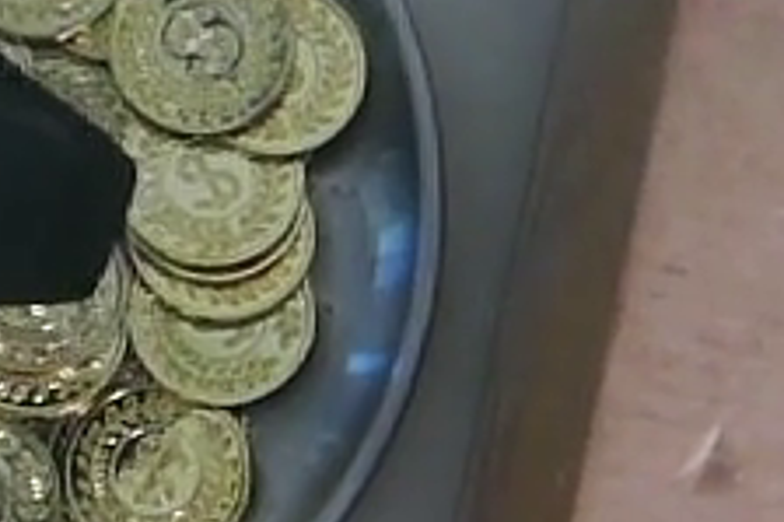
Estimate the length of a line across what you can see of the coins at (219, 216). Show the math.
Physical size ≈ 2.2 cm
Edge pixels: (214, 268), (226, 149)
Apparent size = sqrt((226 - 214)^2 + (268 - 149)^2) = 120 px
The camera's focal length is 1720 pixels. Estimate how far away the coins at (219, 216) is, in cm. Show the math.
Distance = focal length * physical size / apparent size = 1720 * 2.2 / 120 = 31.5 cm
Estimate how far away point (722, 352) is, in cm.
22.8
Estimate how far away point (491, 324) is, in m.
0.334
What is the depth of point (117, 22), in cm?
31.9
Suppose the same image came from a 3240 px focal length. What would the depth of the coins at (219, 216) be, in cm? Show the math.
Distance = focal length * physical size / apparent size = 3240 * 2.2 / 120 = 59.4 cm
